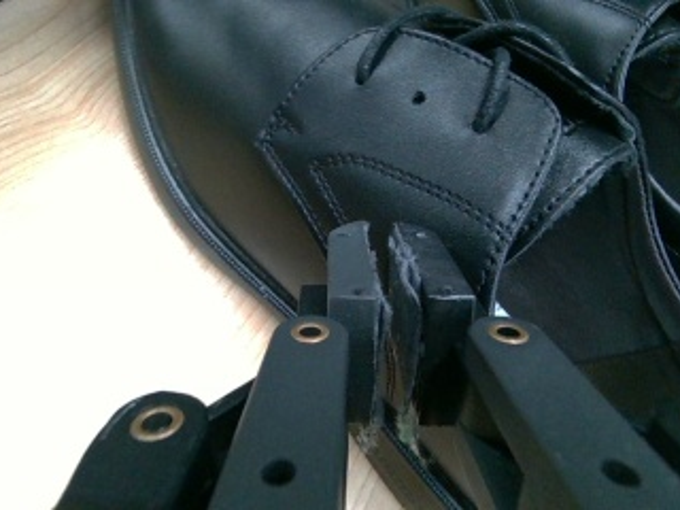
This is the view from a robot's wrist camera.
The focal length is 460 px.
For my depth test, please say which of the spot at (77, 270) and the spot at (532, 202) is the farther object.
The spot at (77, 270)
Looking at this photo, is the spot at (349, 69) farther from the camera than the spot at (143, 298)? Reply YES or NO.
NO
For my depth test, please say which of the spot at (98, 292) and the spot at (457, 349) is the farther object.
The spot at (98, 292)
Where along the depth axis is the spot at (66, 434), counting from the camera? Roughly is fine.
14 cm
